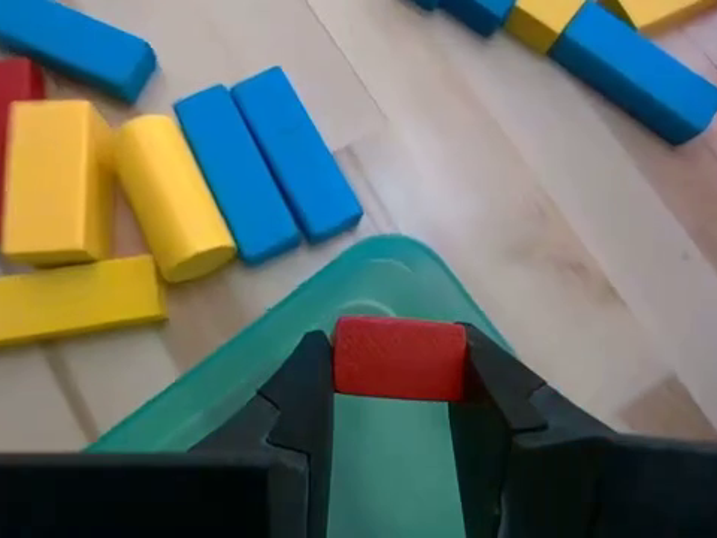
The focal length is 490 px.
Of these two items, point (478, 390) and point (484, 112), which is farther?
point (484, 112)

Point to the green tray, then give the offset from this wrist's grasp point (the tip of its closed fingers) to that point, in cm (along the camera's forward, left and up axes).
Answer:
[393, 464], offset (8.2, -1.1, -5.8)

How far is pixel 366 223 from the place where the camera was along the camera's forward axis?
8.31 inches

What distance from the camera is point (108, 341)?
189 millimetres

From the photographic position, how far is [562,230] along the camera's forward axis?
221 millimetres

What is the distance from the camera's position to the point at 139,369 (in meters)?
0.189

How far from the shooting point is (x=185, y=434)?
0.179 metres

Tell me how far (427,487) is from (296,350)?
127mm

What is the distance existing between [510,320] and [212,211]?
0.428 feet

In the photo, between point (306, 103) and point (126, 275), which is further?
point (306, 103)

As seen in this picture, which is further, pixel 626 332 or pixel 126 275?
pixel 626 332

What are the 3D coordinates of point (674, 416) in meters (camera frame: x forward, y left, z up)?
(0.209, -0.131, -0.061)

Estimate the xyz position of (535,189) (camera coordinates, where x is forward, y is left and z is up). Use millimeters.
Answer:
(223, -79, 36)

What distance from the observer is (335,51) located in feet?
0.742

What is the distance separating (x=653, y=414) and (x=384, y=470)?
0.115 meters

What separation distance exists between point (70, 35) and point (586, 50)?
227 mm

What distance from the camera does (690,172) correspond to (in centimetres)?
23.3

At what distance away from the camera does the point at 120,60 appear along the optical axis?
0.655 ft
